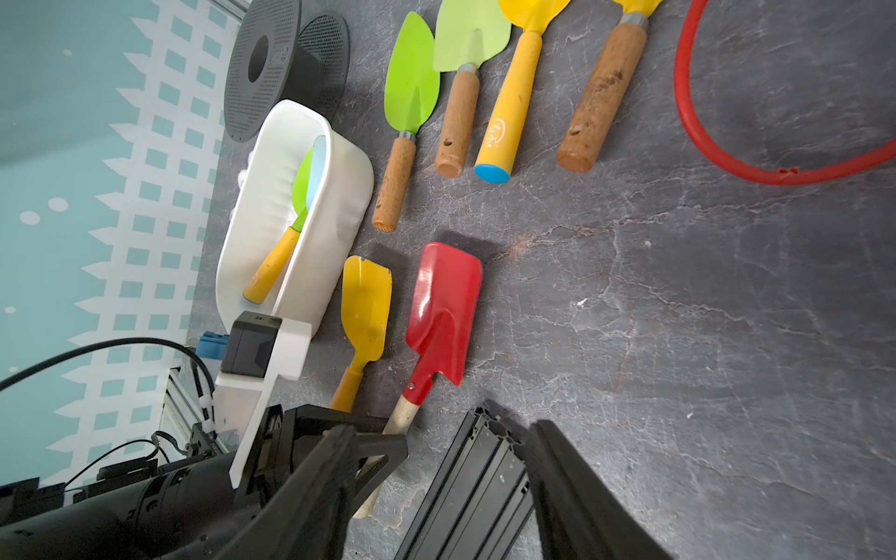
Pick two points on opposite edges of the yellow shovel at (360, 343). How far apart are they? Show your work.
True span ≈ 12.7 cm
Endpoints: (355, 399), (369, 260)
Span in pixels = √((369 − 355)² + (399 − 260)²) = 140 px
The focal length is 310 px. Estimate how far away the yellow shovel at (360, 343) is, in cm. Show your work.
Distance from the camera = focal length × true span ÷ span in pixels = 310 × 12.7 ÷ 140 = 28.1 cm
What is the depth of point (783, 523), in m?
0.14
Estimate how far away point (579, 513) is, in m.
0.07
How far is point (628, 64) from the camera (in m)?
0.18
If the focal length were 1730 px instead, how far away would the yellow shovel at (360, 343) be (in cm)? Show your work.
Distance from the camera = focal length × true span ÷ span in pixels = 1730 × 12.7 ÷ 140 = 156.9 cm
